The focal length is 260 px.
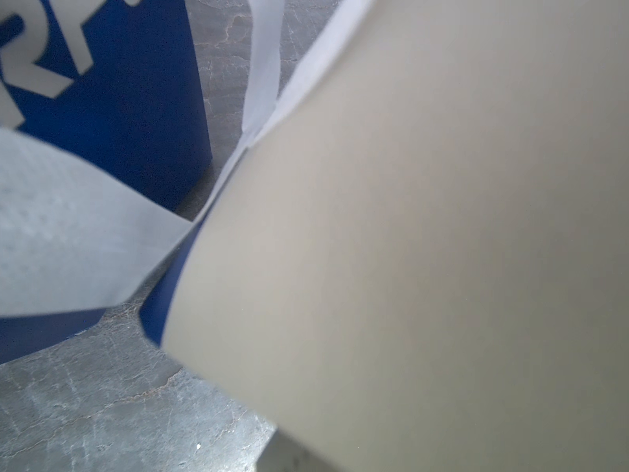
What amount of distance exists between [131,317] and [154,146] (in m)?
0.14

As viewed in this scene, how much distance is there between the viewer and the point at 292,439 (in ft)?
0.20

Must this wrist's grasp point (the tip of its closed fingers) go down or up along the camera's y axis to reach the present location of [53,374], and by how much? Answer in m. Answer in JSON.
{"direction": "down", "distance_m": 0.043}

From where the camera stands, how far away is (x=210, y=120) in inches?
10.85

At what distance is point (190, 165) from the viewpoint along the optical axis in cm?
21.7

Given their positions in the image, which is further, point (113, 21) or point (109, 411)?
point (109, 411)

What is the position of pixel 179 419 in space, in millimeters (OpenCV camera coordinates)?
(-106, 136, 213)

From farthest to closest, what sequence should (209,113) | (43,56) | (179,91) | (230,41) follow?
(230,41) → (209,113) → (179,91) → (43,56)

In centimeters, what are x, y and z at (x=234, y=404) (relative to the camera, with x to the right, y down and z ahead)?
(-6.7, 13.3, 22.4)

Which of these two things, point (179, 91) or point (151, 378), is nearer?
point (179, 91)

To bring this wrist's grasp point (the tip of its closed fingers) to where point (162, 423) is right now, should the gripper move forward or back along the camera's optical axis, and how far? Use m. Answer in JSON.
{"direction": "forward", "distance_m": 0.115}

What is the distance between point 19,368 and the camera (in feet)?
0.65

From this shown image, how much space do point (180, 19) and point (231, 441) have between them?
10.73 inches

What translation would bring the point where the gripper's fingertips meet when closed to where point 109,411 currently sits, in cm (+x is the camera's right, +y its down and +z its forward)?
(-15.8, 7.2, 10.9)

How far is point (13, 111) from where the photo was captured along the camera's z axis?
85mm

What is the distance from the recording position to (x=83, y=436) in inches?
7.76

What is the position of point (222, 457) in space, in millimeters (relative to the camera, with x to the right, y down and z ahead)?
(-74, 167, 215)

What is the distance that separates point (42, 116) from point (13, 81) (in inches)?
0.47

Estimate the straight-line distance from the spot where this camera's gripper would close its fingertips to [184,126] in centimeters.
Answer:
17.2

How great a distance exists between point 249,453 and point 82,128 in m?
0.24

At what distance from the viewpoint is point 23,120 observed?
0.290ft

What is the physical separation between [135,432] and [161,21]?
0.25m

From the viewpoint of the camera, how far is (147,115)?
0.458ft

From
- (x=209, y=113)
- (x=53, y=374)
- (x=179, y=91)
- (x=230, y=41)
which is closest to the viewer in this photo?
(x=179, y=91)

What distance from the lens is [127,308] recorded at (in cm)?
22.1

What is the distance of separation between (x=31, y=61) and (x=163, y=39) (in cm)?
6.0

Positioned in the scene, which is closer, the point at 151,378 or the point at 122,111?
the point at 122,111
